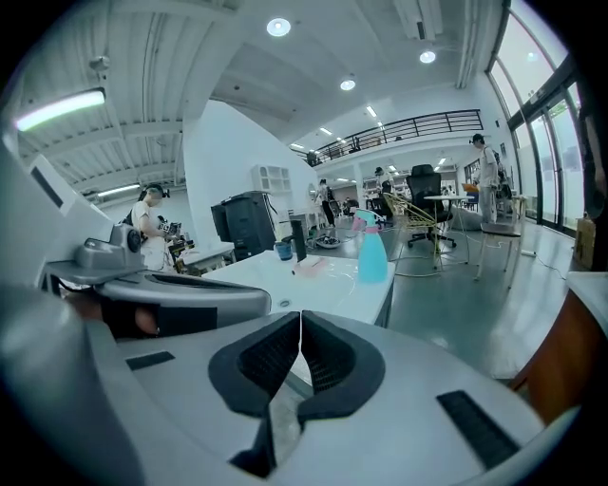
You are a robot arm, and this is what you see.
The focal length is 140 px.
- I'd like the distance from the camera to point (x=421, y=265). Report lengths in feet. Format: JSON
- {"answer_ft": 3.9}
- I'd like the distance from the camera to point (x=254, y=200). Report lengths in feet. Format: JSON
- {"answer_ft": 5.6}
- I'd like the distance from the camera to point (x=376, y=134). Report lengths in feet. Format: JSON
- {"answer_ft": 15.3}
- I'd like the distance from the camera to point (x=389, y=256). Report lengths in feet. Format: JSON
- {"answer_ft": 5.2}
